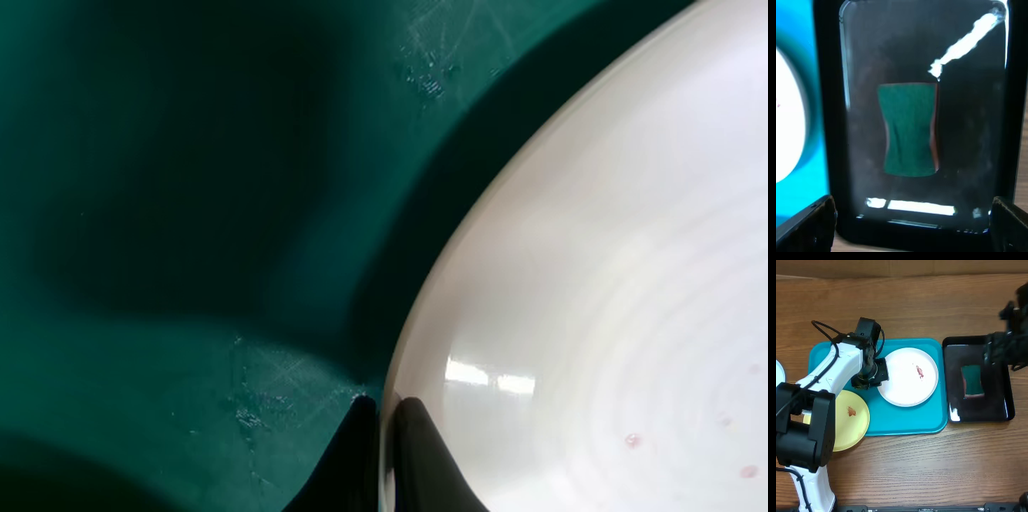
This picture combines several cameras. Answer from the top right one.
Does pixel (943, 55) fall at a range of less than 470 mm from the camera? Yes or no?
Yes
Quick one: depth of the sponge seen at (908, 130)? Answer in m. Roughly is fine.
About 0.25 m
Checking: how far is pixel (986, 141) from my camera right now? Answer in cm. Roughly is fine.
About 24 cm
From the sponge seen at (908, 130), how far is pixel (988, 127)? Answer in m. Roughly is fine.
About 0.08 m
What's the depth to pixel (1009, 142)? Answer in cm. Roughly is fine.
About 22 cm
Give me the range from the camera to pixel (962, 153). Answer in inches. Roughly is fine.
About 10 in
